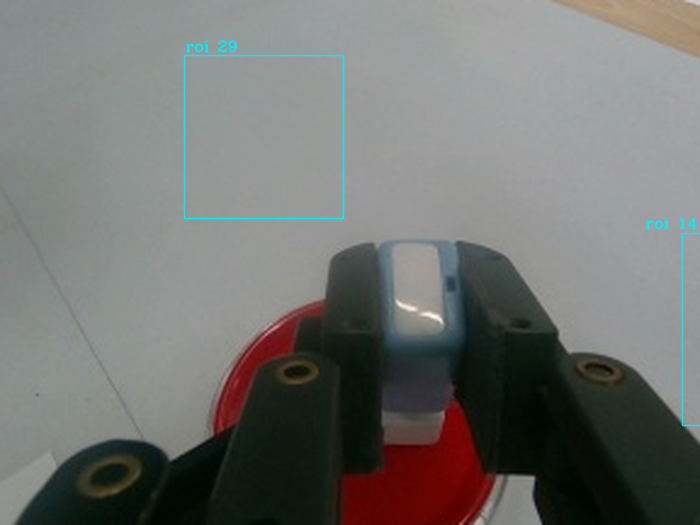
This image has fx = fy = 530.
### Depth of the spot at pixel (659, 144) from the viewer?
I'd say 0.219 meters.

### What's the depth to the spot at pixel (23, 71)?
That's 0.289 meters.

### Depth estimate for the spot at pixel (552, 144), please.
Its depth is about 0.223 meters.

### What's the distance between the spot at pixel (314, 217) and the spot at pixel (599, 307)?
roughly 0.107 meters

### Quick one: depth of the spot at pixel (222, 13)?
About 0.317 meters from the camera.

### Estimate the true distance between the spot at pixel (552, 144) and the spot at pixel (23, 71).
approx 0.276 meters

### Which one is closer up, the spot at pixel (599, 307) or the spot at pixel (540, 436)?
The spot at pixel (540, 436) is closest.

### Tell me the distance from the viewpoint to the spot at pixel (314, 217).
Maybe 0.206 meters.

